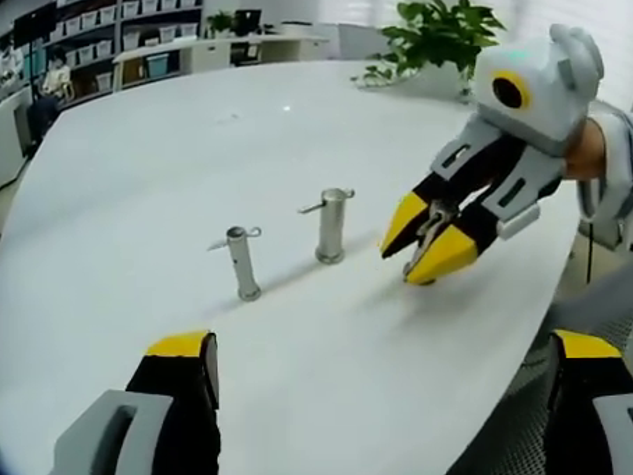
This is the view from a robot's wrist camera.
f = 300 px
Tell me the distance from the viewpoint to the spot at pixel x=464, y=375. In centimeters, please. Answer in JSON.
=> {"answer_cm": 17.6}
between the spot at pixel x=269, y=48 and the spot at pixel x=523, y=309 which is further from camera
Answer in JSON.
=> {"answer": "spot at pixel x=269, y=48"}
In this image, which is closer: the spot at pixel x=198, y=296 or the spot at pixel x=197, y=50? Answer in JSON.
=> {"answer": "spot at pixel x=198, y=296"}
